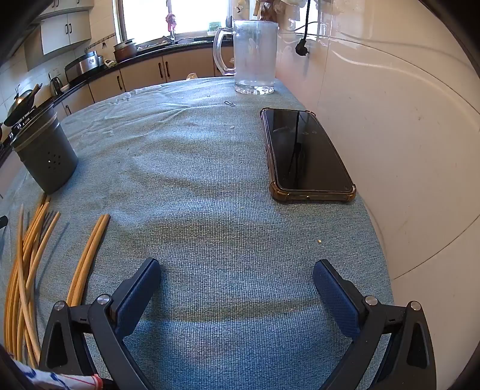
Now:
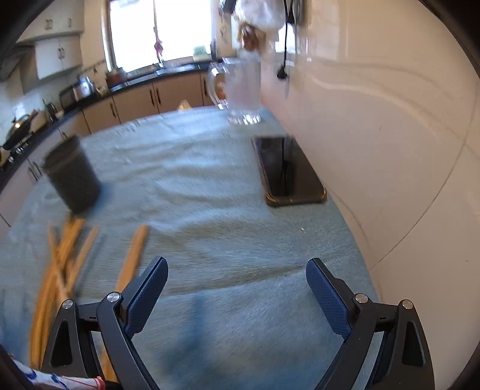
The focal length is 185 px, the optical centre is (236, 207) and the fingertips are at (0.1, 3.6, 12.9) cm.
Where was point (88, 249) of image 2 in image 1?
[48, 240]
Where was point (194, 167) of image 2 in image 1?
[182, 139]
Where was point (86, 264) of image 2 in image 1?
[46, 258]
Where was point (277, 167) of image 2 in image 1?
[288, 150]
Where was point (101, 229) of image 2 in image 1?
[64, 215]
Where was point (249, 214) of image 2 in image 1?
[244, 210]
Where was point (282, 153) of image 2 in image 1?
[296, 134]
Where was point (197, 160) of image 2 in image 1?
[188, 132]
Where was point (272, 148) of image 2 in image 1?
[285, 128]
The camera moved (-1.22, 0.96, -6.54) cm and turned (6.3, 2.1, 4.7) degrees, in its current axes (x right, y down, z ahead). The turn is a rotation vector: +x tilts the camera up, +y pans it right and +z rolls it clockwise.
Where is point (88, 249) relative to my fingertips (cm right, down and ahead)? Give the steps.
Match in image 1: (48, 240)
Lens distortion: too large to triangulate
Depth ≈ 16.8 cm
Right of the camera ≈ -18.2 cm
Down from the camera ≈ 5.2 cm
From the fingertips = (right, down, depth) − fingertips = (-18.2, 5.2, 16.8) − (0.1, 3.6, 12.9) = (-18.3, 1.6, 3.9) cm
Between the fingers? no
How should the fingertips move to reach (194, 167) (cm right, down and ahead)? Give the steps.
Match in image 1: (182, 139)
Lens distortion: too large to triangulate
Depth ≈ 26.5 cm
Right of the camera ≈ -6.2 cm
Down from the camera ≈ -5.9 cm
From the fingertips = (right, down, depth) − fingertips = (-6.2, -5.9, 26.5) − (0.1, 3.6, 12.9) = (-6.3, -9.5, 13.6) cm
Between the fingers? no
